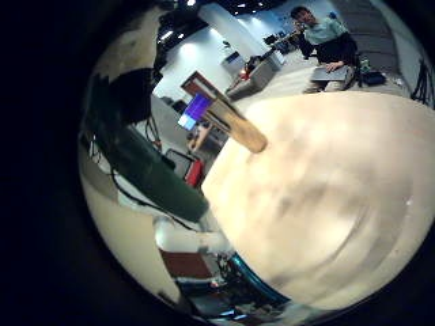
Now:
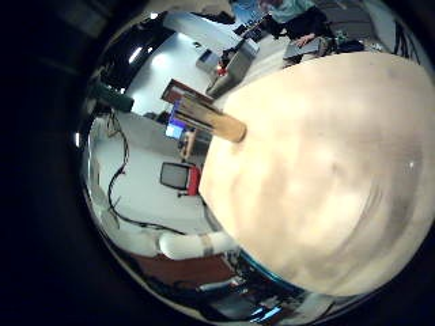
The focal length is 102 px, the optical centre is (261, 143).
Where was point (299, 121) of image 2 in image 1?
[319, 148]
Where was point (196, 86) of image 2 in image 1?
[217, 84]
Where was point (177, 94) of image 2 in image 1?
[197, 87]
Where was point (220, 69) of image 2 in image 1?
[244, 74]
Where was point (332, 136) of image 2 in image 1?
[345, 169]
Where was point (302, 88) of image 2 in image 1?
[326, 118]
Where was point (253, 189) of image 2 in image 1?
[262, 201]
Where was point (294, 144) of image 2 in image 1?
[310, 169]
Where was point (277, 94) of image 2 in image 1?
[302, 117]
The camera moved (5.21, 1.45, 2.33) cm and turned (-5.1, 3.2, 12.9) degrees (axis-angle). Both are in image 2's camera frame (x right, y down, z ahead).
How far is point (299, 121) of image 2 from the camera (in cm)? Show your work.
In image 1: (319, 148)
Lens distortion: too large to triangulate
Depth ≈ 28.0 cm
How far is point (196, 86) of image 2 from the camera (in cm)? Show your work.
In image 1: (217, 84)
Lens distortion: too large to triangulate
Depth ≈ 310.6 cm
